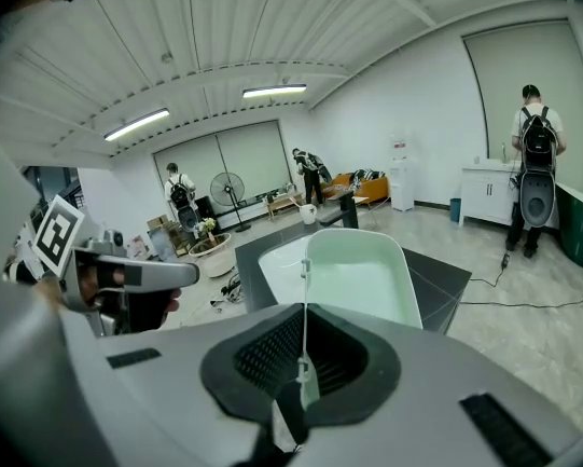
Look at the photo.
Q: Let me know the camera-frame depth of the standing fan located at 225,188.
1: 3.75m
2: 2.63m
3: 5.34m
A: 1: 3.75m
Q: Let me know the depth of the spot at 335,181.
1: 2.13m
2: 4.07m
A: 2: 4.07m
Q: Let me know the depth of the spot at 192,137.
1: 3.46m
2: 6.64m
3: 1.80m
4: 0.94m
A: 1: 3.46m
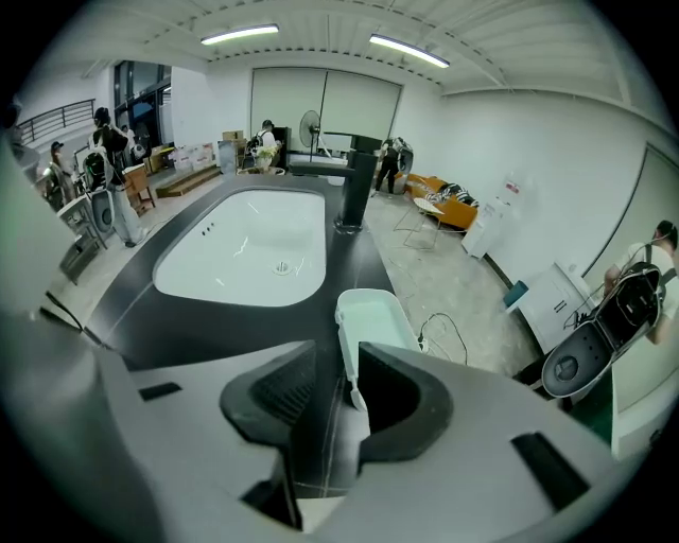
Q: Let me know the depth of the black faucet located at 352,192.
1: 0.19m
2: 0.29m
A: 2: 0.29m
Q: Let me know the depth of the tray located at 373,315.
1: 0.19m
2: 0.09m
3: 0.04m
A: 1: 0.19m
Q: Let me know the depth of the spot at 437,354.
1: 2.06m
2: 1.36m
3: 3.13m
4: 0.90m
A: 4: 0.90m
